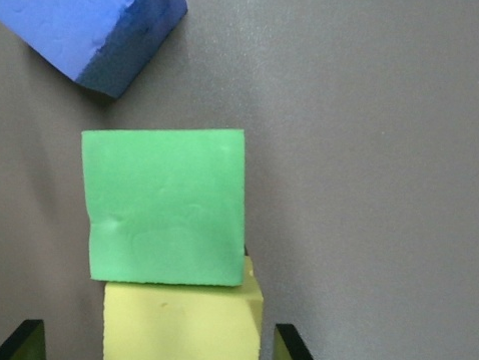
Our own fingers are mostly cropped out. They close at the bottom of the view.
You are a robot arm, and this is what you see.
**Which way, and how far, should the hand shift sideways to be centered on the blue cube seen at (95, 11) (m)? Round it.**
0.02 m to the left or so.

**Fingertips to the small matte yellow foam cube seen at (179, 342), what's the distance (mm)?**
I'd put it at 13 mm.

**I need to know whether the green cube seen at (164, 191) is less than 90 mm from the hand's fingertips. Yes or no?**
yes

